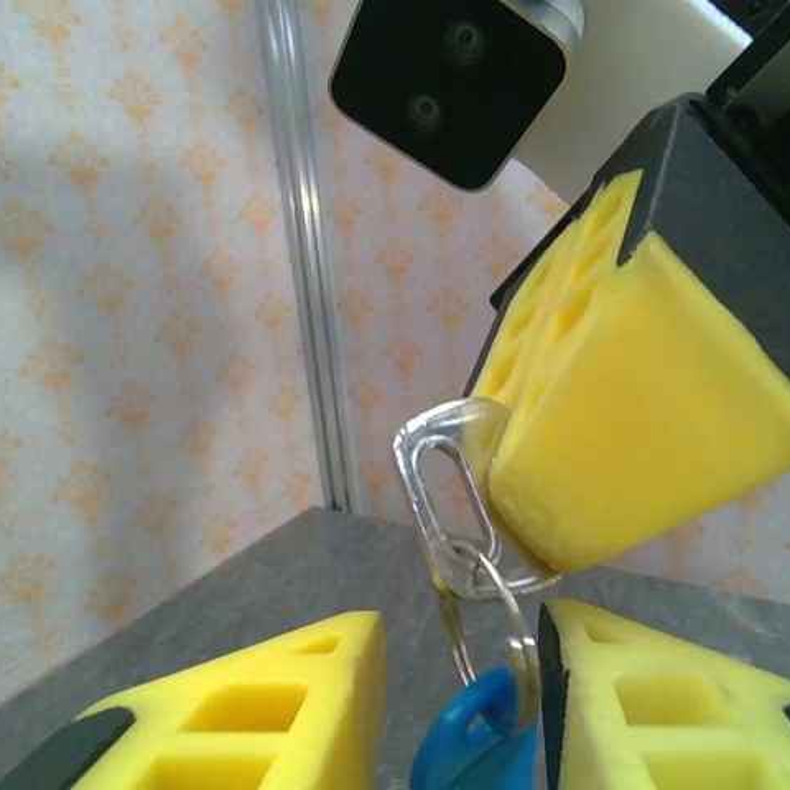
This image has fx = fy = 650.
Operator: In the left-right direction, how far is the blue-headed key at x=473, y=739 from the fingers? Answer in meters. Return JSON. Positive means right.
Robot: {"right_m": 0.001}
